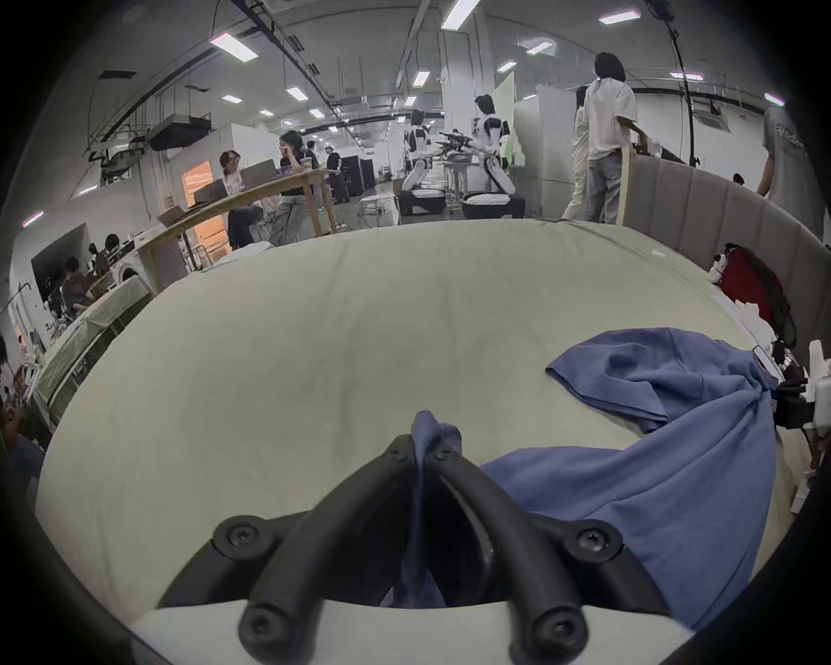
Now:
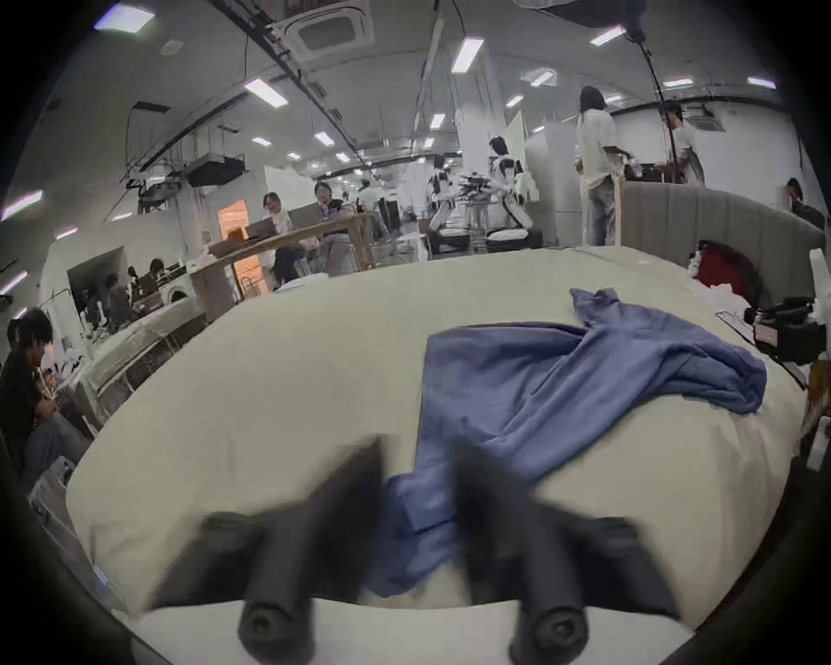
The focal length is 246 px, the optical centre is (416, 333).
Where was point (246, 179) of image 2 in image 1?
[211, 139]
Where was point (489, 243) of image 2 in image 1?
[466, 207]
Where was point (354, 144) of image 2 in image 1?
[330, 100]
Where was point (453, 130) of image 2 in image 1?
[438, 90]
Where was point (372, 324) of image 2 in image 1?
[264, 344]
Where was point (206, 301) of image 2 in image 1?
[154, 278]
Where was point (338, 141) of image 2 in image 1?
[312, 97]
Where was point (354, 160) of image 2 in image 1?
[329, 117]
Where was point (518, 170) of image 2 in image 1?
[505, 132]
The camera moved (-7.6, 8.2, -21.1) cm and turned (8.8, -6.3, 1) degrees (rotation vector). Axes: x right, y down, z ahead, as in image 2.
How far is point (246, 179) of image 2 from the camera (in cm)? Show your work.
Match in image 1: (211, 139)
Lens distortion: too large to triangulate
Depth ≈ 482.9 cm
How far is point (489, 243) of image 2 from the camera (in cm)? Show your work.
Match in image 1: (466, 207)
Lens distortion: too large to triangulate
Depth ≈ 282.2 cm
